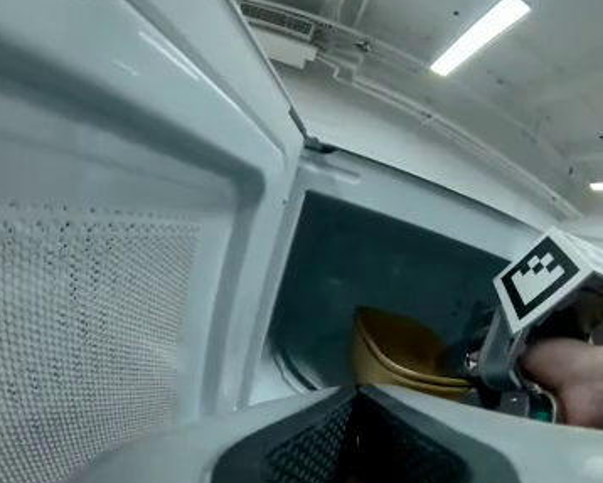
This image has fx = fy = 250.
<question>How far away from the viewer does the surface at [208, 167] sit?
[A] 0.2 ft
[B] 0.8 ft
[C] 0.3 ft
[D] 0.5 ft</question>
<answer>C</answer>
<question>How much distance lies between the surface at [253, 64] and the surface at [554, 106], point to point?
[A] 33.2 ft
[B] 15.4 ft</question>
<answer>B</answer>
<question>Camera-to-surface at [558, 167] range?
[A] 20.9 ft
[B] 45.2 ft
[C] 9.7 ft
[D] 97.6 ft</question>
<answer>C</answer>
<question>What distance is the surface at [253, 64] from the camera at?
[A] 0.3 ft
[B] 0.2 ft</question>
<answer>A</answer>
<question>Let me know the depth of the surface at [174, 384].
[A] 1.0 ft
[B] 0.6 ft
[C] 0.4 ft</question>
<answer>C</answer>
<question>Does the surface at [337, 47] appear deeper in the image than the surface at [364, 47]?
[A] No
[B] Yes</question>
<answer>B</answer>
